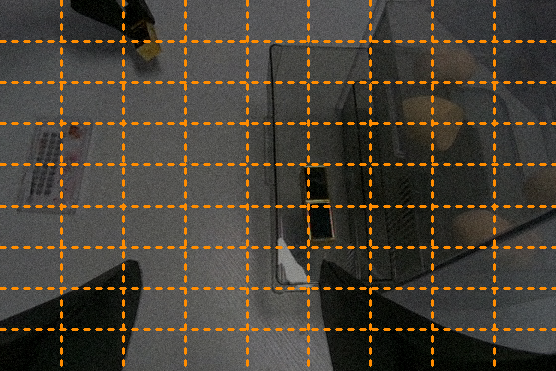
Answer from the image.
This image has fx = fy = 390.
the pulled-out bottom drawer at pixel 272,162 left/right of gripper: right
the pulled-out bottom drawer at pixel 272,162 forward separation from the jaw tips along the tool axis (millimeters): 202
